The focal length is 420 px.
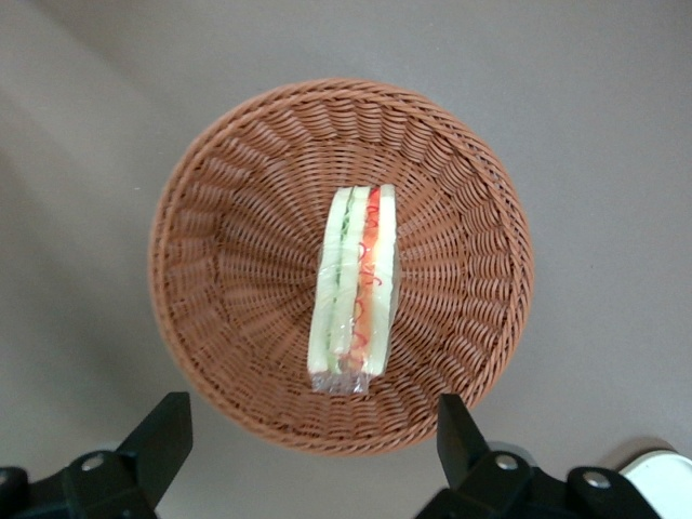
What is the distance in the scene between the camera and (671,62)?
0.33 m

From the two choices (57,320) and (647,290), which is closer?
(647,290)

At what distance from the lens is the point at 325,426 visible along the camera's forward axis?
35.2 centimetres

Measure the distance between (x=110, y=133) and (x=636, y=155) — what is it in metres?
0.44

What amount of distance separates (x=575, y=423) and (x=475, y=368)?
0.14 m

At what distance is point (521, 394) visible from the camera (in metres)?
0.38

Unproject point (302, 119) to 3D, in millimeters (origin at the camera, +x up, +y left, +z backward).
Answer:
(110, 35, -316)

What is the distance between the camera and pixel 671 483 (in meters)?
0.38

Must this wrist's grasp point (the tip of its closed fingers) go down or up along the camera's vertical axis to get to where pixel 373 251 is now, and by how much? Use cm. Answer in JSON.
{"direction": "up", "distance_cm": 6.2}

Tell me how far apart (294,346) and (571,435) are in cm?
26.8

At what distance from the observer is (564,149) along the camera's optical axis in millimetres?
344

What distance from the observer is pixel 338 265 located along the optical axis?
282 mm

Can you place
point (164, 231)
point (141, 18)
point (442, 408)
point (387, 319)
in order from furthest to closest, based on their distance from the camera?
point (141, 18) → point (164, 231) → point (387, 319) → point (442, 408)

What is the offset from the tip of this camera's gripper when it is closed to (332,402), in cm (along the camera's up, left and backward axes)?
(-6.8, 0.2, -20.4)

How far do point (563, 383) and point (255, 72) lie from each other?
383 mm

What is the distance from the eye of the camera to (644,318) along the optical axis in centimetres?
36.4

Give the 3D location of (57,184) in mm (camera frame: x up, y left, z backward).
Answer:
(72, 261, -373)

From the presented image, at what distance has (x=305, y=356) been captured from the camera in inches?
14.60

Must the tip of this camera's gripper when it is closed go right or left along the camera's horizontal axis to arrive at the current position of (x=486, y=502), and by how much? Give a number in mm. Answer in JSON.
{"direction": "right", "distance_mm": 40}

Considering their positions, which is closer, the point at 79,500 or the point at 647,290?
the point at 79,500

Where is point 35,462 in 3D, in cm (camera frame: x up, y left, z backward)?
(-19.9, 31.8, -42.3)

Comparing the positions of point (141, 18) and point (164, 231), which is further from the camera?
point (141, 18)

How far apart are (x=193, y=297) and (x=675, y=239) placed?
1.342 feet

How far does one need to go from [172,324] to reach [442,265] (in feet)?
0.74

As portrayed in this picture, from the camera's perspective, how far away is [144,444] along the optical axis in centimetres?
11.4

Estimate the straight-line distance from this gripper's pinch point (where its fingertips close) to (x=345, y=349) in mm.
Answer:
86

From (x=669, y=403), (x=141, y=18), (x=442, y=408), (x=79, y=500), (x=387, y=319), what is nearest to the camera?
(x=79, y=500)
